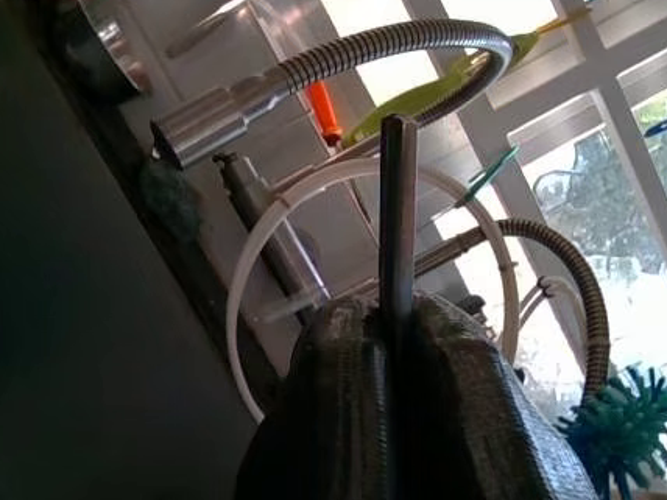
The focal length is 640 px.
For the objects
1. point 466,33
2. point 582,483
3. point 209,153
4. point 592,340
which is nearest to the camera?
point 582,483

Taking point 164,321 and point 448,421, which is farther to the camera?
point 164,321

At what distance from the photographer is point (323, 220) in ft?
1.624

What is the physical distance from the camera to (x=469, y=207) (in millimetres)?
464

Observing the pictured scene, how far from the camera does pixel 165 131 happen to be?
0.258 m

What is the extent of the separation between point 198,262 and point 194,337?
0.053 meters

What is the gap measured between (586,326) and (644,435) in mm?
85

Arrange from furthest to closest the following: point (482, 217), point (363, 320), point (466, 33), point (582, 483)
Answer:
1. point (482, 217)
2. point (466, 33)
3. point (363, 320)
4. point (582, 483)

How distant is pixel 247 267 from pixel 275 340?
9.2 centimetres

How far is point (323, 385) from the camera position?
0.228 ft

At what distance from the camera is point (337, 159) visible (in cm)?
45.0

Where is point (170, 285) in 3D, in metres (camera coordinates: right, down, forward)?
(-0.112, 0.025, 0.429)

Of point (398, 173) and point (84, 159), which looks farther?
point (84, 159)

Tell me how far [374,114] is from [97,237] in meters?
0.217

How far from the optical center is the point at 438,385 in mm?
73

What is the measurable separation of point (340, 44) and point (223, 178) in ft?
0.601

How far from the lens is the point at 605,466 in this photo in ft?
1.097

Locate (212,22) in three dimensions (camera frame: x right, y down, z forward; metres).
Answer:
(-0.089, -0.167, 0.465)

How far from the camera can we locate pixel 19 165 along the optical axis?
412mm

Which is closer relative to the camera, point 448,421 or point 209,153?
point 448,421

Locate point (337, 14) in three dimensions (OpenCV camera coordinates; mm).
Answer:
(3, -199, 538)

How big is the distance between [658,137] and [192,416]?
449 millimetres

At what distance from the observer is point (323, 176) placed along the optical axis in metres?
0.438
